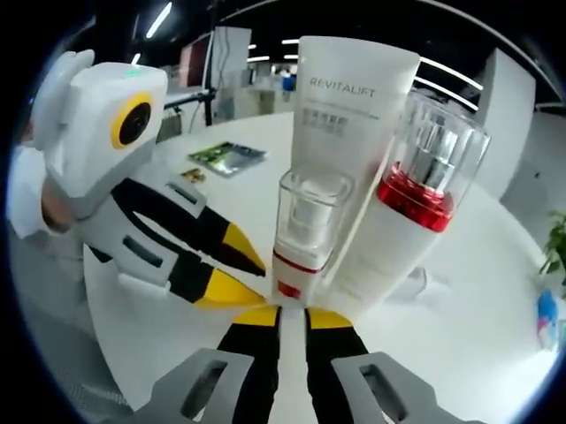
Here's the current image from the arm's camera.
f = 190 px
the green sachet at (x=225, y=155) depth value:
0.362m
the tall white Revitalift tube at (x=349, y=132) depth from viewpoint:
0.075m
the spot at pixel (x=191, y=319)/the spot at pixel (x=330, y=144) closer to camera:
the spot at pixel (x=330, y=144)
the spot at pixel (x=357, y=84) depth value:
0.062m
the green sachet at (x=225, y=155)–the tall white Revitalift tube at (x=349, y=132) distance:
0.349m
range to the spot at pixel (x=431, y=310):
0.152m
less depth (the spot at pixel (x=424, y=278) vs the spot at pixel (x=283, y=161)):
the spot at pixel (x=424, y=278)
